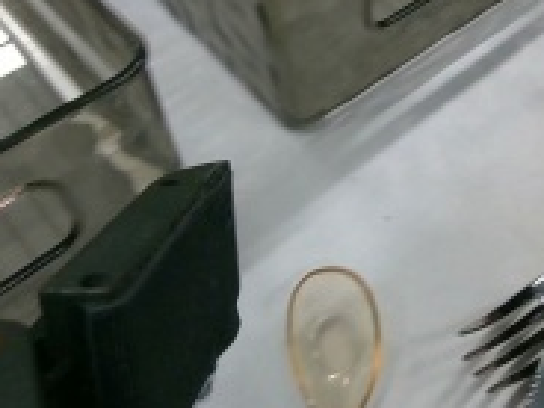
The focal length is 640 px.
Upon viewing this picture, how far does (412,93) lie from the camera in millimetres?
240

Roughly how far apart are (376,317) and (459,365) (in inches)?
1.11

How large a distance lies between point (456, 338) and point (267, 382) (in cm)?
5.7

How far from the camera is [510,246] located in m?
0.203

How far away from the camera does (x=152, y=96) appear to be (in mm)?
170

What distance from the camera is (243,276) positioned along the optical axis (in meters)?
0.212

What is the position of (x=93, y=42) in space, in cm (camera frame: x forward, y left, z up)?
(19.5, 5.0, 4.7)

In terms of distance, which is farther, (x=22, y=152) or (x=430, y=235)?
(x=430, y=235)

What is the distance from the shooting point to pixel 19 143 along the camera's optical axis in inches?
5.97

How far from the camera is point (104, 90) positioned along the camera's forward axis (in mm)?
156

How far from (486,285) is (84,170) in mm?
121

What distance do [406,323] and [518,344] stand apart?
1.36 inches

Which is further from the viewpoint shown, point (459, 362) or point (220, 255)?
point (459, 362)

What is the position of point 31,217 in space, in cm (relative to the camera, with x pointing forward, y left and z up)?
(23.1, 7.7, -0.4)

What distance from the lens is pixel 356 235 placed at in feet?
0.699

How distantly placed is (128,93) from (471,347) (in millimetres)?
120

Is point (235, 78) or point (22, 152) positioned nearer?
point (22, 152)

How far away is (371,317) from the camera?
0.198 metres

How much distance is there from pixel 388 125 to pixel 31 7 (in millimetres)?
145

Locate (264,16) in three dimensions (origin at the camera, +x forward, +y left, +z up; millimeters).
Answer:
(192, 2, 56)

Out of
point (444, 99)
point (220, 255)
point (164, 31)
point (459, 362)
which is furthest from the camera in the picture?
point (164, 31)

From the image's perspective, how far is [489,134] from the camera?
0.226 metres

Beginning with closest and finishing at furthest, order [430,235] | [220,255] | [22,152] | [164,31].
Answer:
[220,255] < [22,152] < [430,235] < [164,31]
